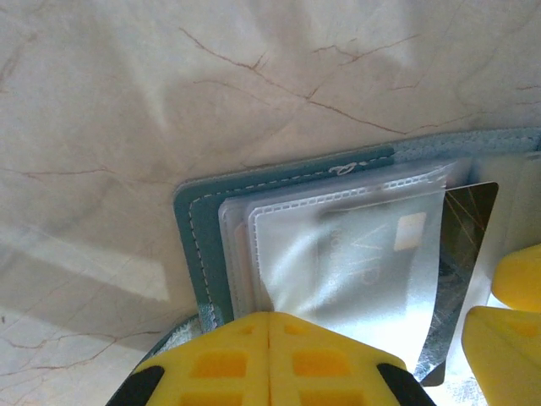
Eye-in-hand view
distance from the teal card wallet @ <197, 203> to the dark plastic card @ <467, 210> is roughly 7.4 centimeters
